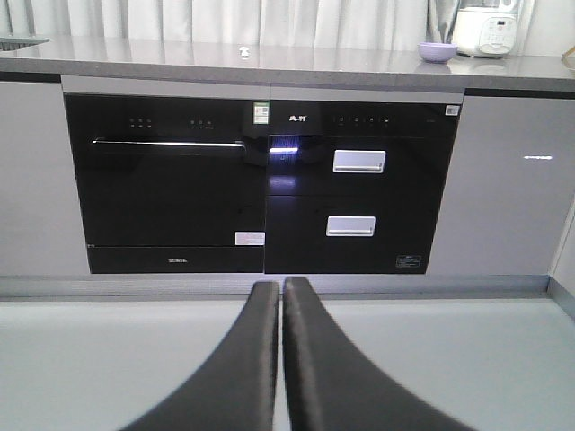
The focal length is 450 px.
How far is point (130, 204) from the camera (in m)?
1.436
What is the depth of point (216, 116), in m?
1.341
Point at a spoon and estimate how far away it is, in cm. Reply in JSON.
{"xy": [242, 51], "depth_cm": 156.4}
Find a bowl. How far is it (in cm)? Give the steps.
Location: (437, 53)
Edges: (419, 52), (455, 52)
Apparent size = 455 − 419 = 36 px
Real size ≈ 11.7 cm
Distance from the camera = focal length × real size ÷ apparent size = 450 × 11.7 ÷ 36 = 146.2 cm
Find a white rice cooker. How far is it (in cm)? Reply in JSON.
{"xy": [485, 32], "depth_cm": 168.9}
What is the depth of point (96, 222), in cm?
145.3
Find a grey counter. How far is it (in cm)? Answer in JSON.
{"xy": [162, 68], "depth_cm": 126.4}
